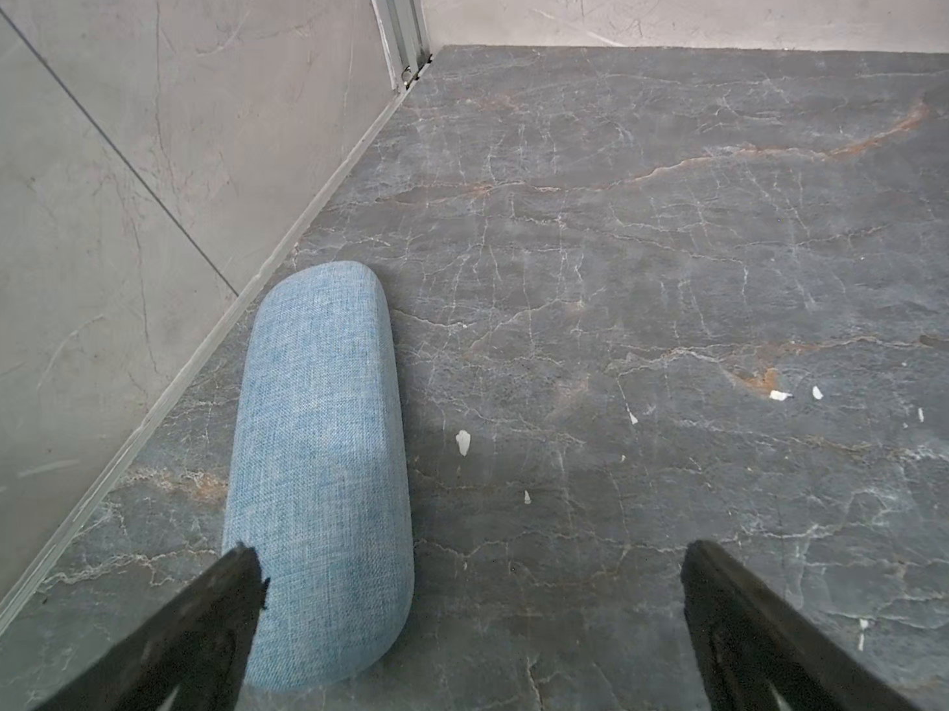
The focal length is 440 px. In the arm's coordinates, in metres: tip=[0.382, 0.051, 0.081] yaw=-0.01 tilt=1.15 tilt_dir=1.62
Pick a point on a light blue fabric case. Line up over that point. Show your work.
Light blue fabric case: at (321, 469)
Where the gripper would land: (497, 620)
Offset right in the image ≈ -0.056 m
Offset up in the image ≈ 0.038 m
Image right, in the arm's axes = (cos(yaw), sin(yaw)) = (cos(-0.01), sin(-0.01)) = (1.000, -0.010)
Image up, in the arm's axes = (-sin(yaw), cos(yaw)) = (0.010, 1.000)
Move = offset right * image right + offset up * image up = -0.056 * (1.000, -0.010) + 0.038 * (0.010, 1.000) = (-0.056, 0.039) m
Goal = tip + move = (0.382, 0.051) + (-0.056, 0.039) = (0.326, 0.090) m
Length of the move = sqrt((-0.056)^2 + 0.039^2) = 0.068 m
Lined up to begin with (within 0.02 m)? 0.068 >= 0.02, so no
